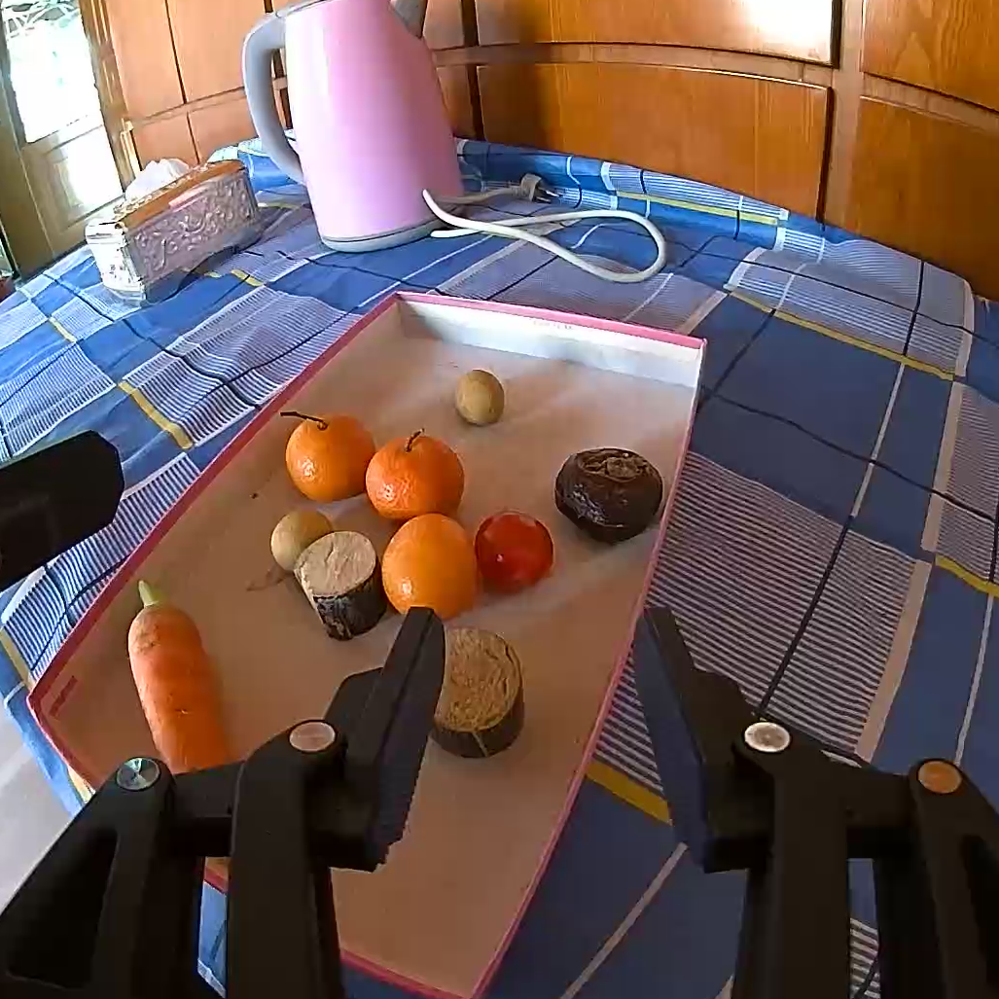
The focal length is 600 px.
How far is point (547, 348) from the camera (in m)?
0.333
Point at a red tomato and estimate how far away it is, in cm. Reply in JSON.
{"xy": [515, 551], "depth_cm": 21.3}
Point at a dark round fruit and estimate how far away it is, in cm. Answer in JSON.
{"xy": [610, 492], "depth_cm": 23.0}
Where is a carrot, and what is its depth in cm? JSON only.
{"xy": [177, 685], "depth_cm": 16.2}
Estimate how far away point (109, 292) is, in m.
0.545
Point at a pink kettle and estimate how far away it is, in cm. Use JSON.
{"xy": [357, 116], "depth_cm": 42.1}
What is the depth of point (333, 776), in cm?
7.1
